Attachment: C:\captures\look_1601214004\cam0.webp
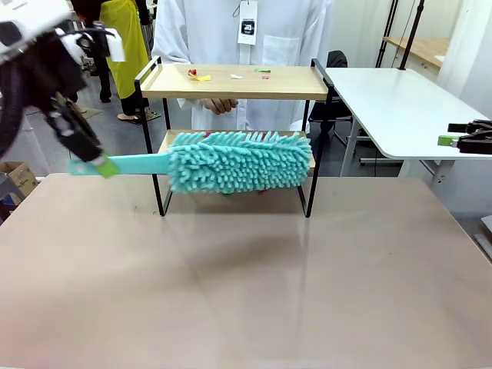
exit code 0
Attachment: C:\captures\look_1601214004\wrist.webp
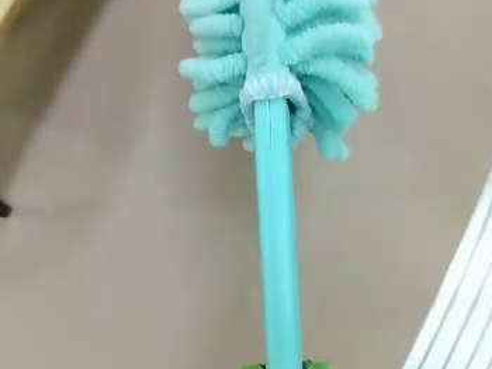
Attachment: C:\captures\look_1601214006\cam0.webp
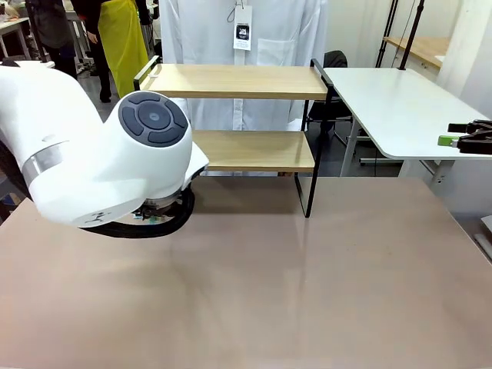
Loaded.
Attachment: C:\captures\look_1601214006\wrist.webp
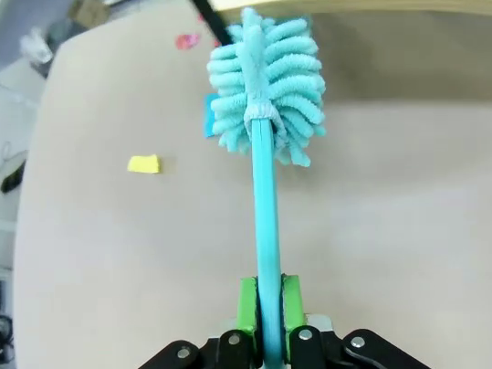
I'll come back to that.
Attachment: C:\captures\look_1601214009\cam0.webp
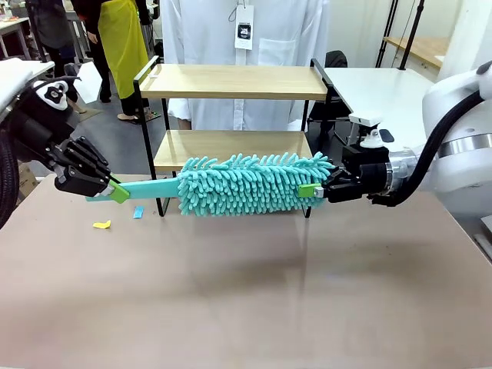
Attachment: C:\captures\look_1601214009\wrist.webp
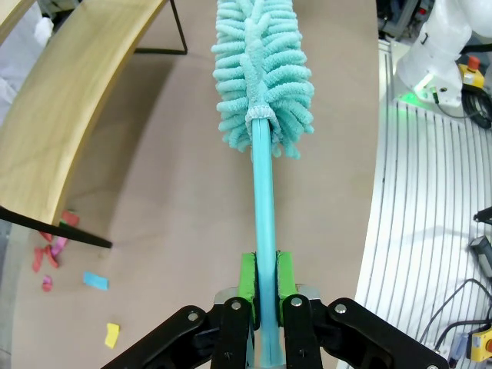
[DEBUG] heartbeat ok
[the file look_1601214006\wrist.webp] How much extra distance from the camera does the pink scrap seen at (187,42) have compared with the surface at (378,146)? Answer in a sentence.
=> The gap is 10.0 centimeters.
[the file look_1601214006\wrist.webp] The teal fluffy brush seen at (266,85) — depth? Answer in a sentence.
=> It's 15.1 centimeters away.
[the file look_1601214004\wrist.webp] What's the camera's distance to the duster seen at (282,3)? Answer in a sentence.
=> The camera is 13.2 centimeters from the duster seen at (282,3).
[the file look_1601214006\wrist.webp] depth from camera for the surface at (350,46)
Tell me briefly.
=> Approximately 31.7 centimeters.
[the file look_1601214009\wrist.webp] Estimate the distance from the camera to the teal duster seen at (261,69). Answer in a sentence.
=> It's 15.0 centimeters away.
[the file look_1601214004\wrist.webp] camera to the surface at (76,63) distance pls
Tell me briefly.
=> Approximately 47.1 centimeters.
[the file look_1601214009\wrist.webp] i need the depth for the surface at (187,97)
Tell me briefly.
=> 49.0 centimeters or so.
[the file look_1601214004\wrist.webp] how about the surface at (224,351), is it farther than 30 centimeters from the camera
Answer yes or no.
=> yes
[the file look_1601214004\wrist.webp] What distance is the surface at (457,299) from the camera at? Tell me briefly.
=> Roughly 58.2 centimeters.
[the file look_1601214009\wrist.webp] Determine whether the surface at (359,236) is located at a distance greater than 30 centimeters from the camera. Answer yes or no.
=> yes
